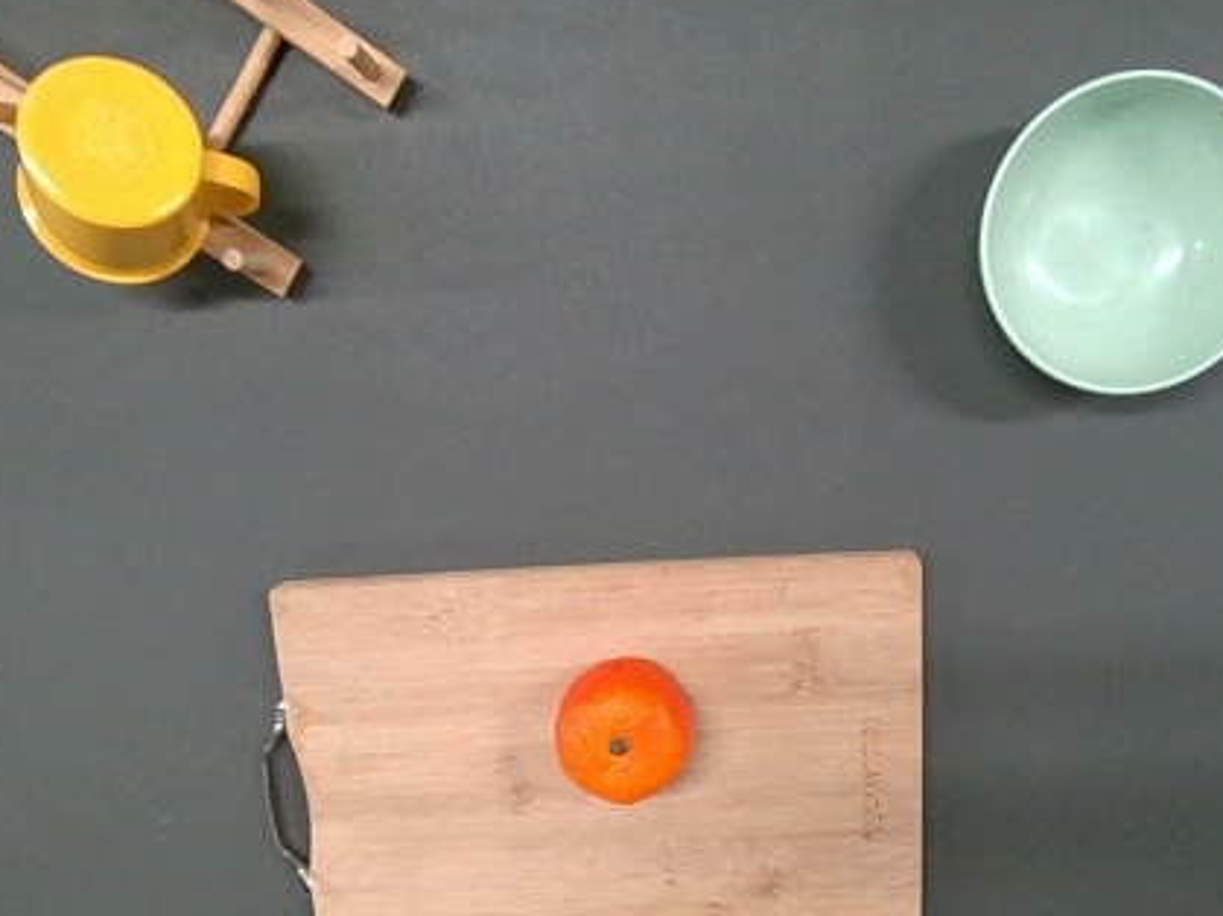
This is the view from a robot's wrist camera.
Tell me the distance between the camera and the orange. Use cm. Return JSON. Answer: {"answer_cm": 52.8}
Tell me the width of the orange in the real world. Use cm. Return JSON. Answer: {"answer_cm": 6.9}
